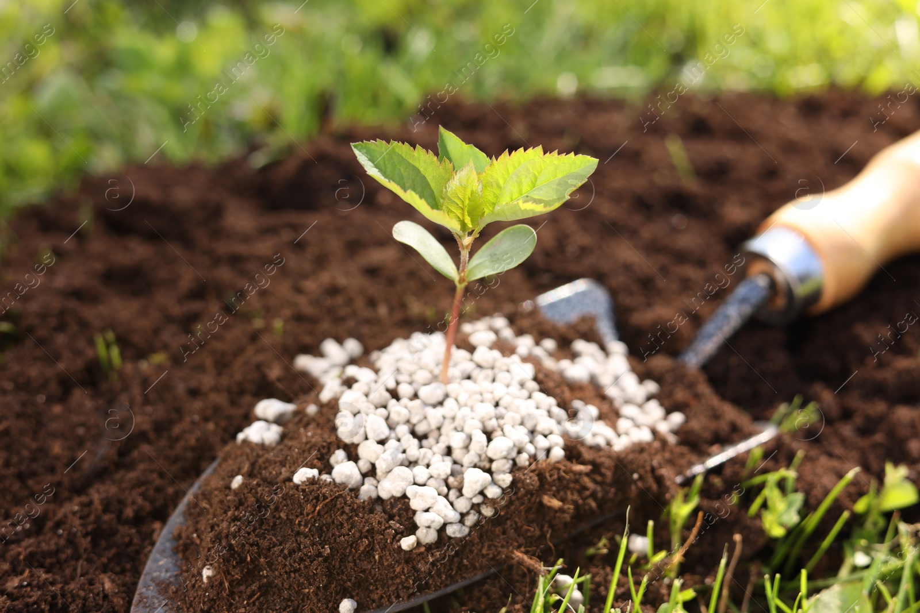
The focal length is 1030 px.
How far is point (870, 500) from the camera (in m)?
0.339
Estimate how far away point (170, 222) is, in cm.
44.2
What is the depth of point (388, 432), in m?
0.304
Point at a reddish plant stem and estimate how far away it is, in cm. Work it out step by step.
Location: (455, 306)
Edge pixels: (444, 383), (467, 238)
Apparent size = √((467 - 444)² + (383 - 238)²) = 147 px
Actual size ≈ 4.3 cm
Distance from the camera = focal length × actual size / apparent size = 1030 × 4.3 / 147 = 30.1 cm
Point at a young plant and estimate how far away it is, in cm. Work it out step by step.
Location: (471, 203)
Edge pixels: (368, 174), (561, 203)
Apparent size = √((561 - 368)² + (203 - 174)²) = 195 px
Actual size ≈ 5.4 cm
Distance from the camera = focal length × actual size / apparent size = 1030 × 5.4 / 195 = 28.5 cm
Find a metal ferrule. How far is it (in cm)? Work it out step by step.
Location: (786, 272)
Edge pixels: (775, 226), (796, 316)
Apparent size = √((796 - 775)² + (316 - 226)²) = 92 px
Actual size ≈ 3.4 cm
Distance from the camera = focal length × actual size / apparent size = 1030 × 3.4 / 92 = 38.1 cm
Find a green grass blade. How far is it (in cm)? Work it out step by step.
Location: (813, 521)
Edge pixels: (774, 567), (858, 466)
Apparent size = √((858 - 774)² + (567 - 466)²) = 131 px
Actual size ≈ 4.2 cm
Distance from the camera = focal length × actual size / apparent size = 1030 × 4.2 / 131 = 33.0 cm
